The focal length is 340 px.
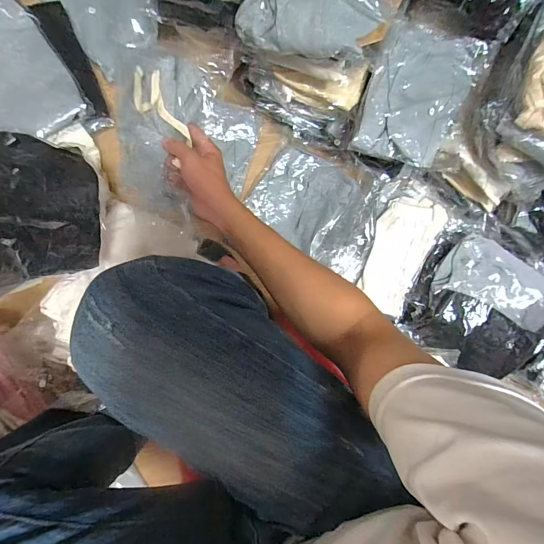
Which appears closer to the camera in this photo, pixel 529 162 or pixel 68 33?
pixel 529 162

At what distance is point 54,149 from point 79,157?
33 millimetres

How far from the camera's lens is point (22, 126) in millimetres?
617

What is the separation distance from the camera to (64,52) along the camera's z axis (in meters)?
0.657

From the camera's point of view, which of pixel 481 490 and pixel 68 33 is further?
pixel 68 33

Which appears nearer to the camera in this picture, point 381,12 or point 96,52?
point 381,12

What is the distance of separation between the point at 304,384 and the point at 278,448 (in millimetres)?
57

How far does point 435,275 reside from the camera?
2.270ft

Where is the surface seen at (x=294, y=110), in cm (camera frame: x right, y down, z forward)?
(4.6, -32.3, 67.7)

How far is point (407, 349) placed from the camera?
13.26 inches

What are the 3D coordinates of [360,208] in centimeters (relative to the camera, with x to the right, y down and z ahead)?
(18.4, -13.3, 70.7)

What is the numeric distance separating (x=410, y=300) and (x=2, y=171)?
70.3cm

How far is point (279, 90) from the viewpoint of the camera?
1.986 ft

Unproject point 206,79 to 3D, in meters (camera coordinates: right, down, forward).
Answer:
(-0.084, -0.248, 0.434)

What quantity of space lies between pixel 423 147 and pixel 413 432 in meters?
0.525

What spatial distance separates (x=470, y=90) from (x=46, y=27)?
31.69 inches

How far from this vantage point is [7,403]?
0.558m

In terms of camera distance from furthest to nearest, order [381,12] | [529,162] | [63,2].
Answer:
[63,2], [529,162], [381,12]

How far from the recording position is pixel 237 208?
0.448 metres

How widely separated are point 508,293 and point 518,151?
0.890ft

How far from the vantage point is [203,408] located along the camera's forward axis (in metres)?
0.262

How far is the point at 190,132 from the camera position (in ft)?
1.543

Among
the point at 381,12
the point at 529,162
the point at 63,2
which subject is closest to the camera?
the point at 381,12
